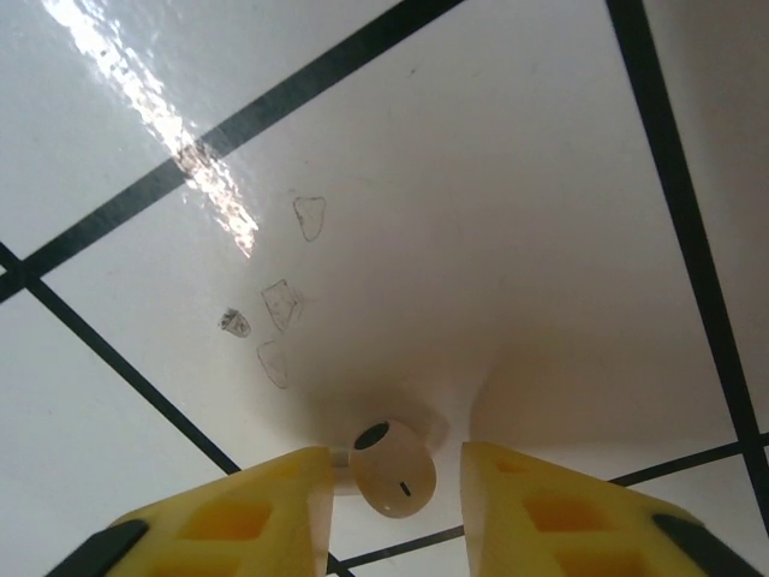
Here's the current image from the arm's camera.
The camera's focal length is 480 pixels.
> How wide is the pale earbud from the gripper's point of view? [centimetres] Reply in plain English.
Somewhere near 1.8 cm.
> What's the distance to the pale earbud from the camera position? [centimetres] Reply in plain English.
I'd say 8.9 cm.
